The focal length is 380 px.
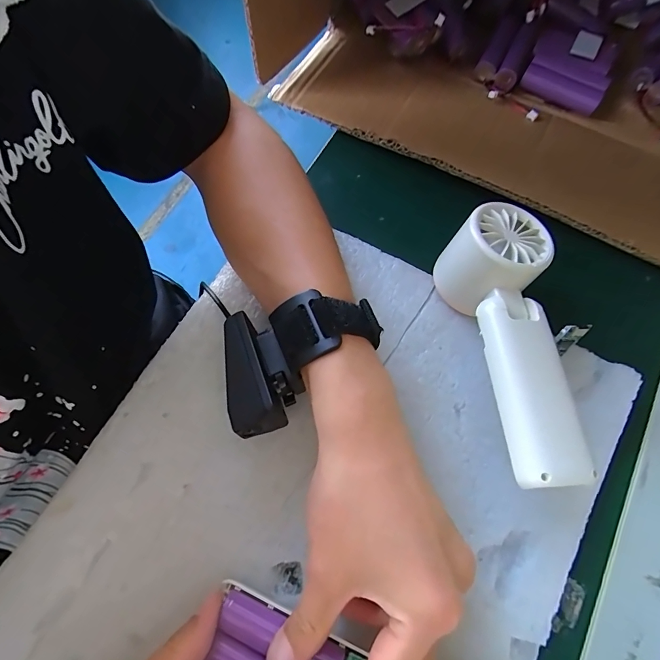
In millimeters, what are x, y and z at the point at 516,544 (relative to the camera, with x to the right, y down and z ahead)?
(108, 124, 221)

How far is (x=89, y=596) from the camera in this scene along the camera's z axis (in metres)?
0.209

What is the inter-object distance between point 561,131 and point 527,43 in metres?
0.090

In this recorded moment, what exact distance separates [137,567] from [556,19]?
0.527m

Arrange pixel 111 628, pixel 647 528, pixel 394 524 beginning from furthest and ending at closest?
pixel 647 528
pixel 111 628
pixel 394 524

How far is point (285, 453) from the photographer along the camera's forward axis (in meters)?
0.234

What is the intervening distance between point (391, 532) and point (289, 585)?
10.0 cm

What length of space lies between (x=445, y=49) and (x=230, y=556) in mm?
420

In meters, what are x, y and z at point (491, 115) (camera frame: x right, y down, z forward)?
(0.139, -0.185, 0.328)

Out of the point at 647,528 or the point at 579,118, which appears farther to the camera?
the point at 579,118

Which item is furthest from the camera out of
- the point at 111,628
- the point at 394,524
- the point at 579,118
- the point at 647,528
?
the point at 579,118

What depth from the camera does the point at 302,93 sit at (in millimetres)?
332

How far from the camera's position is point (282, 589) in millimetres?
219

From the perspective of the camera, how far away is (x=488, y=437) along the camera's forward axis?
0.238 metres

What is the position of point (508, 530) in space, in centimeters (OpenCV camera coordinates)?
(10.4, 11.7, 22.3)

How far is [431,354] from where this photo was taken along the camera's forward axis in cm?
25.6

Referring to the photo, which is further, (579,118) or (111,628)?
(579,118)

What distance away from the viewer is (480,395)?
24.6 cm

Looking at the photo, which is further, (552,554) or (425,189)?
(425,189)

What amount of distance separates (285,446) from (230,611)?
86mm

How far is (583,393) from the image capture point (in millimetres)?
245

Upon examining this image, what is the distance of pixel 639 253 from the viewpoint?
0.280 m

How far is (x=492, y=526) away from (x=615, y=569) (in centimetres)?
7.6
